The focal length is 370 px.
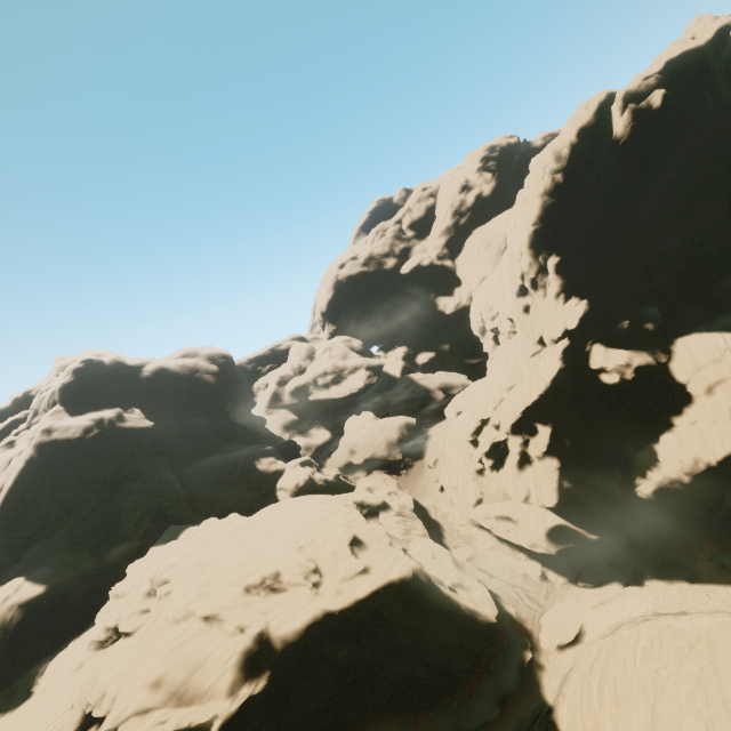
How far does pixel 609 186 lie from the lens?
117 feet

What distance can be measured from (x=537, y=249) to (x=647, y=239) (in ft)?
35.3

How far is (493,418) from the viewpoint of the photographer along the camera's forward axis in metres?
44.9

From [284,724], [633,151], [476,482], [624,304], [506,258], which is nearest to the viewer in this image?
[284,724]

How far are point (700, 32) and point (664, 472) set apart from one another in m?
51.6

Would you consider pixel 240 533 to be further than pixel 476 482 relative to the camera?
No

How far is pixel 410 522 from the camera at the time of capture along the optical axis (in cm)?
4691

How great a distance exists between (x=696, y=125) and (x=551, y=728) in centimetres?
5060

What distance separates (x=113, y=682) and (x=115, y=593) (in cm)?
1181

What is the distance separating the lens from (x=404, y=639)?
28.4 metres

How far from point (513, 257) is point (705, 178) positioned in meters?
18.4

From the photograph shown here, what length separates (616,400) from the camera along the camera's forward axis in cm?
3681

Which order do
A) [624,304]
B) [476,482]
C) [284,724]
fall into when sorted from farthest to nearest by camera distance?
[476,482] → [624,304] → [284,724]

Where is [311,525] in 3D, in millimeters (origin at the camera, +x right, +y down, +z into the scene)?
(-5715, 16904, 38500)

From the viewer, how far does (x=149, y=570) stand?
33781 millimetres

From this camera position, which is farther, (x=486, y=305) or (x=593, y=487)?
(x=486, y=305)

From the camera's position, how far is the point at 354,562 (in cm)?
3253

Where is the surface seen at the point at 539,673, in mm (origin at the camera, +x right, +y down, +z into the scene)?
(13805, 24397, 28969)

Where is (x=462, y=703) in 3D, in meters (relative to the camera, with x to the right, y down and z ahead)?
(7.42, 25.96, 28.11)

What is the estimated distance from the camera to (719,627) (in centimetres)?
1947

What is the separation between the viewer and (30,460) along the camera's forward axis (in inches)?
1864

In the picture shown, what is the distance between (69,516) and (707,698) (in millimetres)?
61415

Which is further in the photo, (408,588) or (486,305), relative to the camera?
(486,305)
